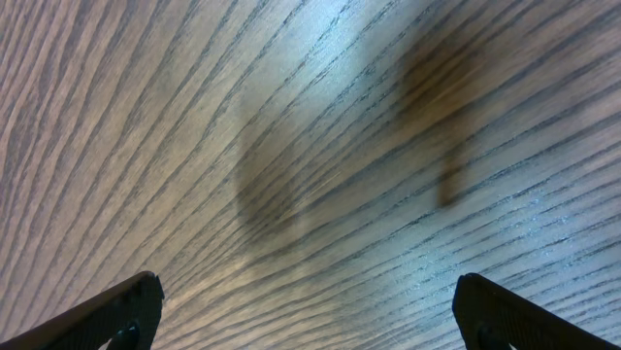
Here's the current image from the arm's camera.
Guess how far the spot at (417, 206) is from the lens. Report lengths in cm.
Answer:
Somewhere near 11.9 cm.
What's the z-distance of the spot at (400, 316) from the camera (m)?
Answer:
0.140 m or so.
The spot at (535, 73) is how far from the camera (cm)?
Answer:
Around 9.3 cm.
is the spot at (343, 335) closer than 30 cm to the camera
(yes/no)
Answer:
yes
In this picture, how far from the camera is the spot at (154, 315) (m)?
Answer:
Estimated at 0.092 m.
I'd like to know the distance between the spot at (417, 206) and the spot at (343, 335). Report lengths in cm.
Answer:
approx 7.8 cm
